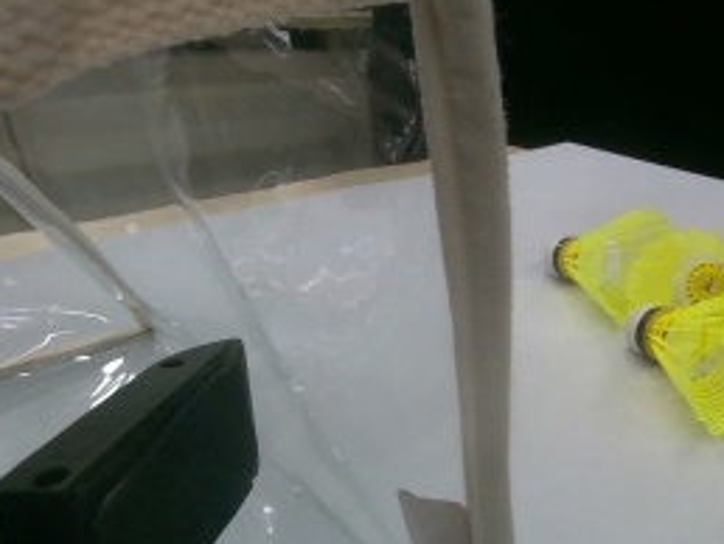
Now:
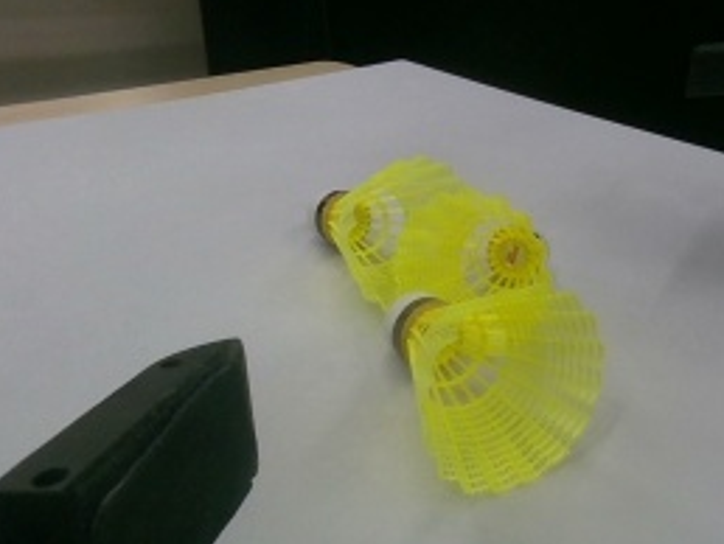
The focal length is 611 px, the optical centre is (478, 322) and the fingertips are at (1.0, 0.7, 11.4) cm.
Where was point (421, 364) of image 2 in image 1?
[663, 352]
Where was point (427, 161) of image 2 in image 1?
[651, 211]
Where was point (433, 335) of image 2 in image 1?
[674, 330]
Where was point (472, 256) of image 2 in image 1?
[677, 285]
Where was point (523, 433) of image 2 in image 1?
out of view
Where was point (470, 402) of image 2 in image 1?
[698, 380]
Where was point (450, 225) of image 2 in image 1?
[668, 258]
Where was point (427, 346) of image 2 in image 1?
[668, 339]
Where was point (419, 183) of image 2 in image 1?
[640, 229]
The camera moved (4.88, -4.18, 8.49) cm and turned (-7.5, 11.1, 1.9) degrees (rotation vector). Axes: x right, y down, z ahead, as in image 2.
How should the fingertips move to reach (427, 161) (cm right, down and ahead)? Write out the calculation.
Match in image 1: (651, 211)
Lens distortion: small
Corrected for the turn = (651, 211) rotated by (7.5, -11.1, -1.9) degrees = (527, 127)
Disparity in x = 527 − 427 = 100 px
Pixels from centre = 527 − 478 = 49 px
Depth = (focal length × move right − pixels from centre × move ahead) / disparity = (611 × 4.88 − 49 × 8.49) / 100 = (2981.68 − 416.01) / 100 = 2565.67 / 100 = 25.7 cm
Right of the camera = (x − centre x) × depth / focal length = (427 − 478) × 25.7 / 611 = -2.1 cm
Down from the camera = (y − centre y) × depth / focal length = (161 − 322) × 25.7 / 611 = -6.8 cm
Offset = (right, down, depth) − fingertips = (-2.1, -6.8, 25.7) − (1.0, 0.7, 11.4) = (-3.1, -7.5, 14.3) cm
Between the fingers? no
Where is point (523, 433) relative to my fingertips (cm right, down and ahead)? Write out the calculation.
Match in image 1: out of view, so can't triangulate
Depth ≈ 20.6 cm
Right of the camera = (x − centre x) × depth / focal length = (523 − 478) × 20.6 / 611 = 1.5 cm
Down from the camera = (y − centre y) × depth / focal length = (433 − 322) × 20.6 / 611 = 3.7 cm
Offset = (right, down, depth) − fingertips = (1.5, 3.7, 20.6) − (1.0, 0.7, 11.4) = (0.5, 3.0, 9.2) cm
Between the fingers? no
